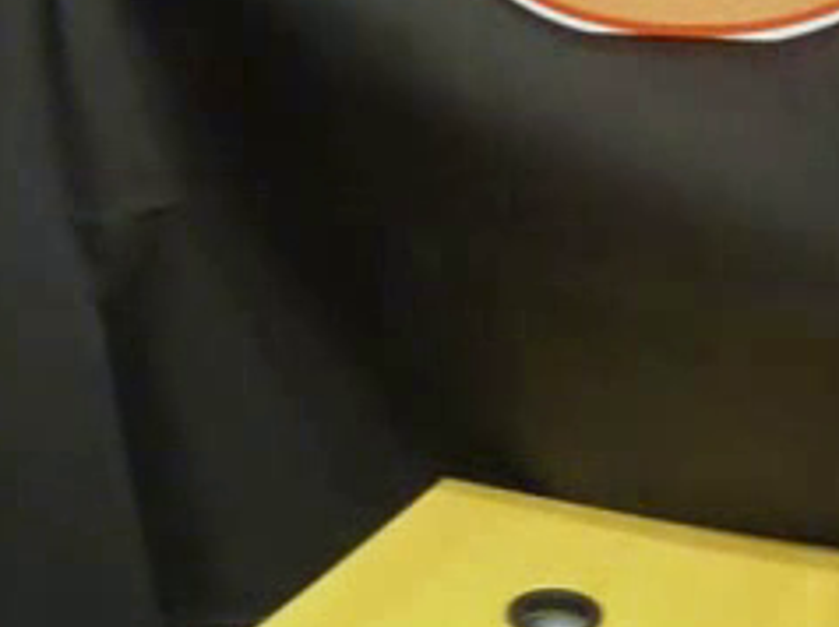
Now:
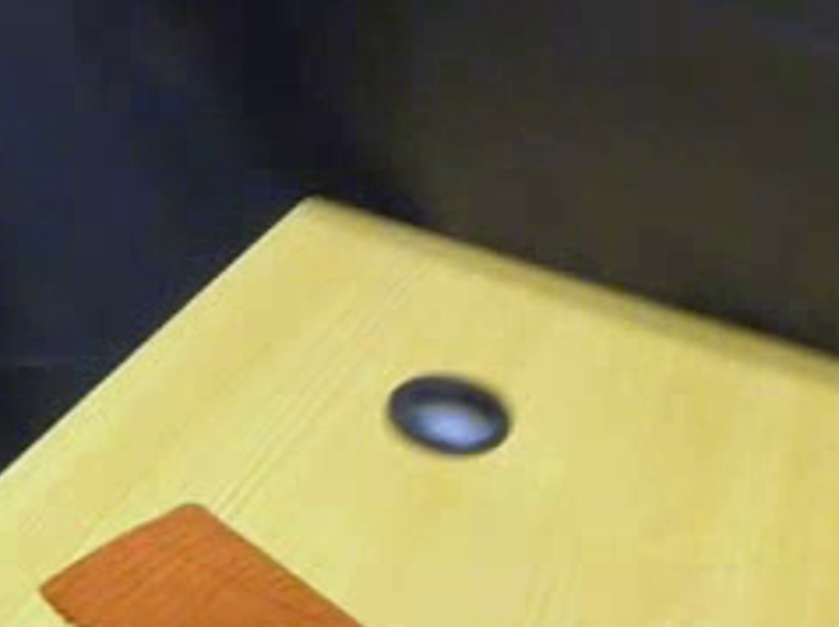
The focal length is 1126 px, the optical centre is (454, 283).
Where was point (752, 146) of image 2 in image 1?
[767, 389]
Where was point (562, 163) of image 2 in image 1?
[632, 421]
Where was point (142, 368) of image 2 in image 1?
[322, 591]
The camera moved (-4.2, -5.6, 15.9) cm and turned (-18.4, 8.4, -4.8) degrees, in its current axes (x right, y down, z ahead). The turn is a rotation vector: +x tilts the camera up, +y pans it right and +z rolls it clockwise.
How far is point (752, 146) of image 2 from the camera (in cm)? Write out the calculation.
In image 1: (767, 389)
Lens distortion: too large to triangulate
Estimated depth ≈ 47.2 cm
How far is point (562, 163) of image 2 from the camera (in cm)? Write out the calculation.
In image 1: (632, 421)
Lens distortion: too large to triangulate
Estimated depth ≈ 52.0 cm
